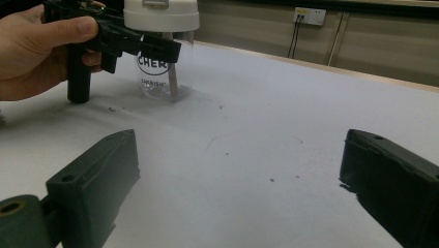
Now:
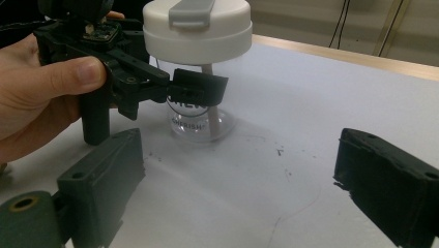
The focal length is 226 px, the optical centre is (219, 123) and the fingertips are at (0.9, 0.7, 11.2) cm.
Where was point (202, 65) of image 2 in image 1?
[163, 33]
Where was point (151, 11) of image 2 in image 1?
out of view
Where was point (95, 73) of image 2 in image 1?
[91, 27]
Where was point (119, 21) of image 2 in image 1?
[103, 9]
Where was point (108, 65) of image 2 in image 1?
[100, 22]
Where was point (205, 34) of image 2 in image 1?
[165, 11]
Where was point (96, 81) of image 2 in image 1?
[92, 32]
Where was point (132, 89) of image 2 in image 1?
[115, 38]
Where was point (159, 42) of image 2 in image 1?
[134, 16]
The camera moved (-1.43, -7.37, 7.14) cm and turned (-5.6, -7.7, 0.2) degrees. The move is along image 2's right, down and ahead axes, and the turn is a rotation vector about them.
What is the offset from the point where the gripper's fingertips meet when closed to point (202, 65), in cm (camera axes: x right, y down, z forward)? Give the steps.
Match in image 1: (163, 33)
Lens distortion: small
Without the rotation = (163, 33) rotated by (5.6, 7.7, -0.2) degrees = (192, 9)
Disparity in y = 9 - 65 = -56 px
Pixels from centre = 9 - 123 = -114 px
Depth = (focal length * move down - pixels from centre * move ahead) / disparity = (226 * (-7.37) - (-114) * 7.14) / (-56) = (-1665.62 - (-813.96)) / (-56) = -851.66 / (-56) = 15.2 cm
Right of the camera = (x - centre x) * depth / focal length = (202 - 219) * 15.2 / 226 = -1.1 cm
Down from the camera = (y - centre y) * depth / focal length = (65 - 123) * 15.2 / 226 = -3.9 cm
From the fingertips = (right, down, depth) - fingertips = (-1.1, -3.9, 15.2) - (0.9, 0.7, 11.2) = (-2.0, -4.6, 4.0) cm
Between the fingers? no
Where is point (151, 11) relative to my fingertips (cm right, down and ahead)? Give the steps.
Match in image 1: out of view, so can't triangulate
Estimated depth: about 13.9 cm
Right of the camera = (x - centre x) * depth / focal length = (151 - 219) * 13.9 / 226 = -4.2 cm
Down from the camera = (y - centre y) * depth / focal length = (11 - 123) * 13.9 / 226 = -6.9 cm
From the fingertips = (right, down, depth) - fingertips = (-4.2, -6.9, 13.9) - (0.9, 0.7, 11.2) = (-5.1, -7.6, 2.7) cm
Between the fingers? no
